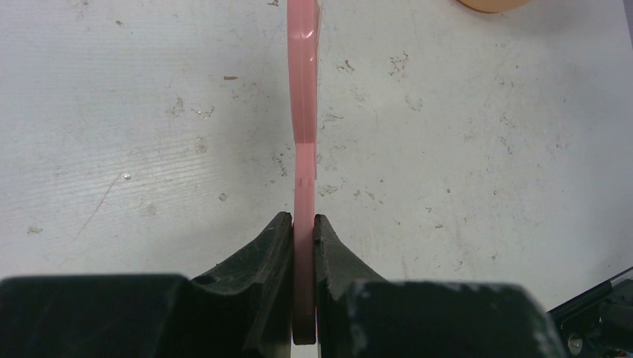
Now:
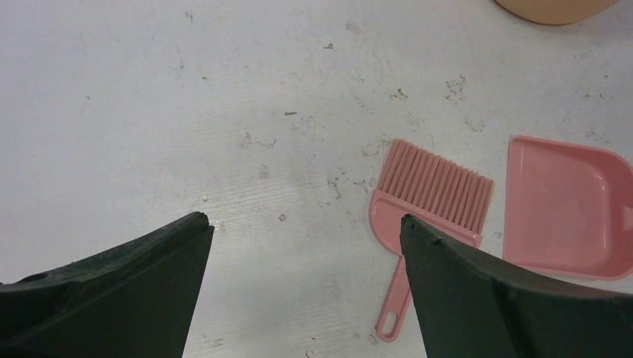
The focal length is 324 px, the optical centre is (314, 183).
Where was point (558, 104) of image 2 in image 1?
[481, 89]
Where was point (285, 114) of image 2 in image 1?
[224, 78]
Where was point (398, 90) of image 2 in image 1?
[345, 62]
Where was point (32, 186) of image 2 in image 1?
out of view
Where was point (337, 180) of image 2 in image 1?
[282, 155]
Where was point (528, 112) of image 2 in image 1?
[458, 95]
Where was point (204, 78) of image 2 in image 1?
[118, 23]
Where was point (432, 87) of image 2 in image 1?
[378, 62]
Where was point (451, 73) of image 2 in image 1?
[396, 49]
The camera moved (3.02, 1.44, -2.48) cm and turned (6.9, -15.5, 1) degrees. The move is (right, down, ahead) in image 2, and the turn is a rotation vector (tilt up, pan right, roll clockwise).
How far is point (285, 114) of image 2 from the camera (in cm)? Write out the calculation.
In image 1: (224, 78)
Lens distortion: small
Without the rotation = (224, 78) rotated by (-6.9, 15.5, -1) degrees = (314, 124)
Shift in x = 314 - 285 = 29 px
Pixels from centre = 314 - 314 = 0 px
Depth = (focal length * move right - pixels from centre * move ahead) / shift = (324 * 3.02 - 0 * (-2.48)) / 29 = (978.48 - 0) / 29 = 978.48 / 29 = 33.7 cm
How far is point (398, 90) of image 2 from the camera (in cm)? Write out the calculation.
In image 1: (345, 62)
Lens distortion: small
Without the rotation = (345, 62) rotated by (-6.9, 15.5, -1) degrees = (433, 98)
Shift in x = 433 - 398 = 35 px
Pixels from centre = 433 - 314 = 119 px
Depth = (focal length * move right - pixels from centre * move ahead) / shift = (324 * 3.02 - 119 * (-2.48)) / 35 = (978.48 - (-295.12)) / 35 = 1273.6 / 35 = 36.4 cm
